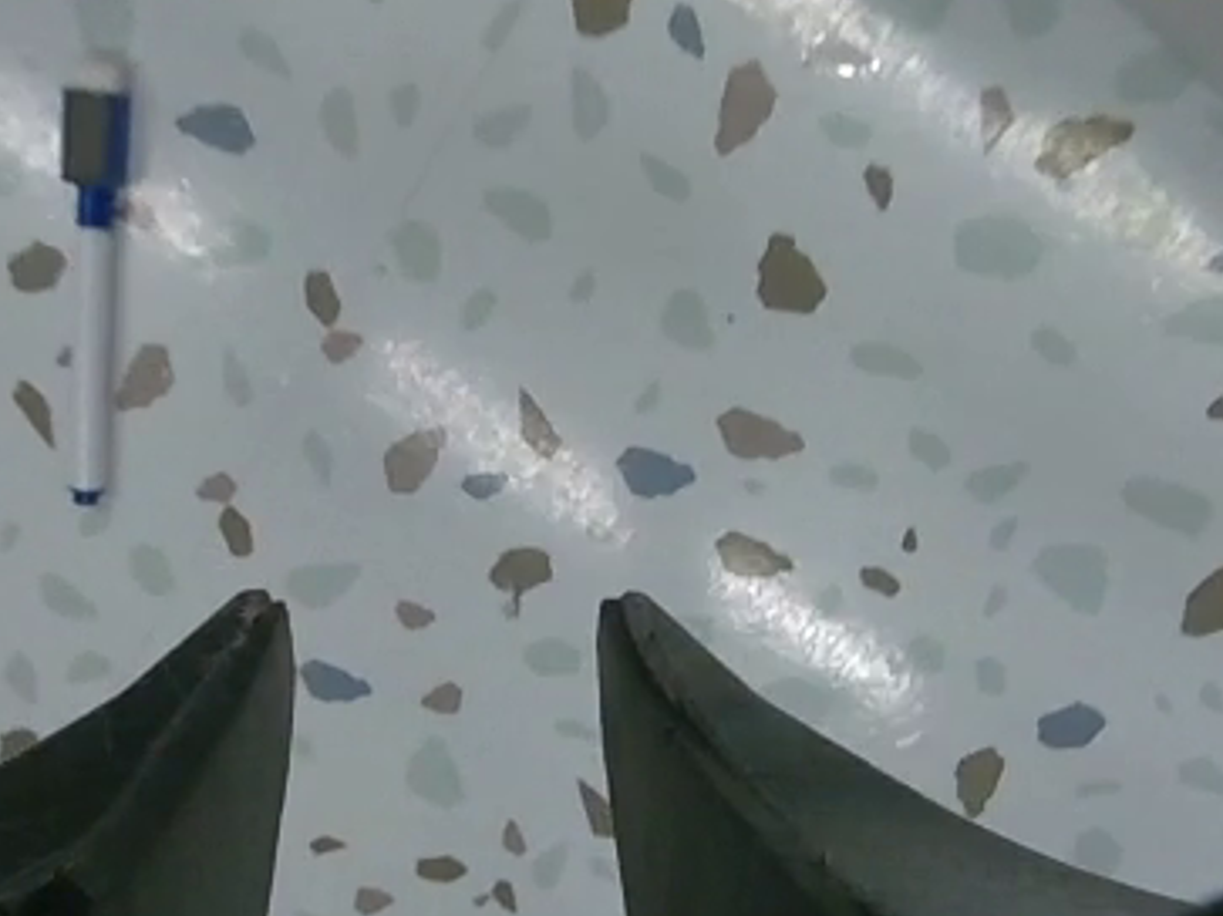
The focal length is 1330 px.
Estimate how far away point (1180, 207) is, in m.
0.292
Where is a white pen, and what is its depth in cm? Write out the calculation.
Pixel: (99, 99)
Endpoints: (96, 58), (96, 503)
Size in pixels = 503 − 58 = 445 px
Real size ≈ 11.2 cm
Distance = focal length × real size / size in pixels = 1330 × 11.2 / 445 = 33.5 cm
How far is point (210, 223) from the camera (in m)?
0.328
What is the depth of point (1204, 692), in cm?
31.8
